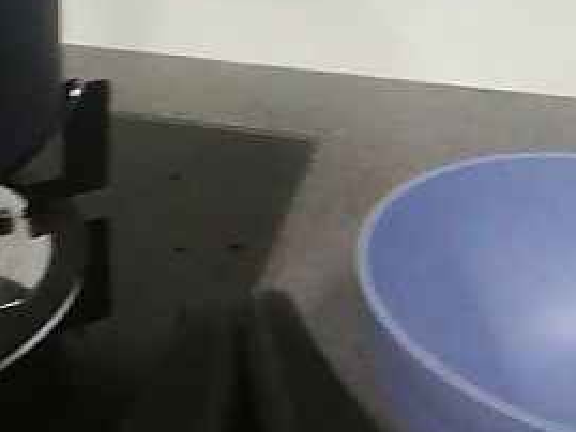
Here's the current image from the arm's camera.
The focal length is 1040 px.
farthest of point (x=125, y=58) and point (x=482, y=302):
Point (x=125, y=58).
point (x=300, y=413) depth value:
9 cm.
camera depth of point (x=22, y=22):
33 cm.
more distant: point (x=510, y=227) or point (x=221, y=82):
Point (x=221, y=82).
